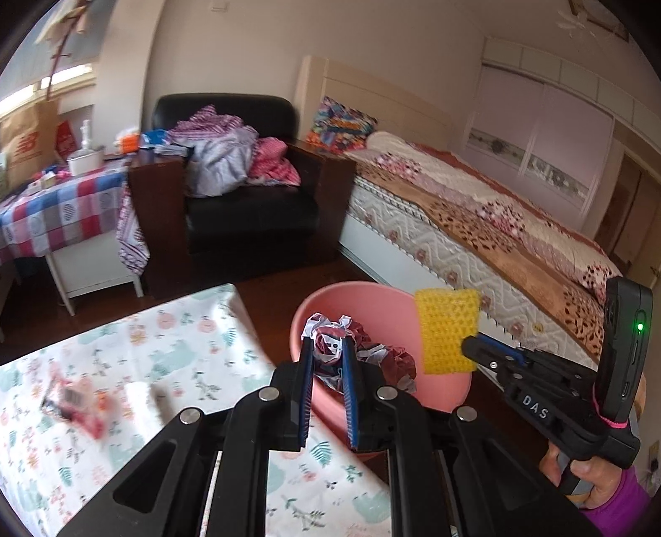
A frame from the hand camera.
estimated depth of the surface at (163, 305): 278 millimeters.
greater camera distance (the surface at (174, 389), the surface at (359, 200)): The surface at (359, 200).
depth order the surface at (462, 97) vs the surface at (393, 312) - farther: The surface at (462, 97).
distance camera to the surface at (323, 73): 1271 millimeters.
depth at the surface at (432, 122): 2076 millimeters.
